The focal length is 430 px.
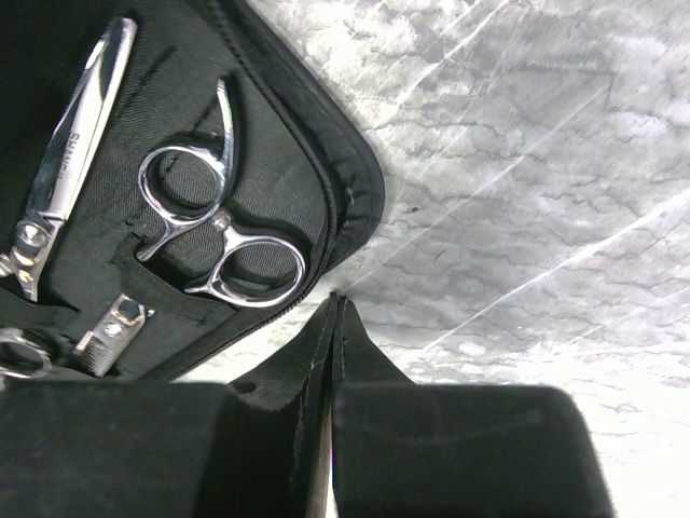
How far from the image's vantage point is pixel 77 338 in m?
0.16

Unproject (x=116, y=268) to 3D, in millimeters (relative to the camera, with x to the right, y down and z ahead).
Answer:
(-78, 4, 139)

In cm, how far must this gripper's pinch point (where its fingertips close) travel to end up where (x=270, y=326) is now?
2.7

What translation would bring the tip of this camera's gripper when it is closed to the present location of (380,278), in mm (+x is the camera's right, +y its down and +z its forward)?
(14, -11, -8)

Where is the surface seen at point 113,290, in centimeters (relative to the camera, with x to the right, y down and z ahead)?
(-8.2, 1.2, 14.5)

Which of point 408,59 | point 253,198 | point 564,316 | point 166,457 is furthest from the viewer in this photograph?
point 564,316

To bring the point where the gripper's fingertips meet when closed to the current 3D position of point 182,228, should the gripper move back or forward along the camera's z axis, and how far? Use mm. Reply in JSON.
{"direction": "back", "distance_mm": 22}

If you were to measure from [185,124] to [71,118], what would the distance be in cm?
2.9

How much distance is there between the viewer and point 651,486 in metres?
0.21

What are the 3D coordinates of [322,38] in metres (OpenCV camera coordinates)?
(-0.007, -0.052, 0.100)

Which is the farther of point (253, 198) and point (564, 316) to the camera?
point (564, 316)

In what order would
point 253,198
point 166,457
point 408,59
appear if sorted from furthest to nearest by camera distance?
point 253,198 > point 408,59 > point 166,457

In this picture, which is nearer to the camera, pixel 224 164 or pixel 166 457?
pixel 166 457

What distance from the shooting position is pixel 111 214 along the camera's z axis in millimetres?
128

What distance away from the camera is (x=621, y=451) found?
0.19 meters

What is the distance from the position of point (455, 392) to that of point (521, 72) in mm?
93

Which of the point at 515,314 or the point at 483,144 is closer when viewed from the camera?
the point at 483,144

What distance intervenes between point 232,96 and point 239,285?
6.2 centimetres

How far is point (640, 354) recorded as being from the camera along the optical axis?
6.13 inches

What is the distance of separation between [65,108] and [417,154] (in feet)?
0.31

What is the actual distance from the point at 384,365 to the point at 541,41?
8.2 centimetres

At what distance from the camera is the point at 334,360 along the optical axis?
92 millimetres

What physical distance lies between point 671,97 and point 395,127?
0.07m

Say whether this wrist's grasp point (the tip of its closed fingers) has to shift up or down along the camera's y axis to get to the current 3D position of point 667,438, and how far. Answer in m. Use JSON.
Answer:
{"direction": "down", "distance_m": 0.062}

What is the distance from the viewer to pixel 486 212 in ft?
0.41

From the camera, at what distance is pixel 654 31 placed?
95mm

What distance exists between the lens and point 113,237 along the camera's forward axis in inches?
5.23
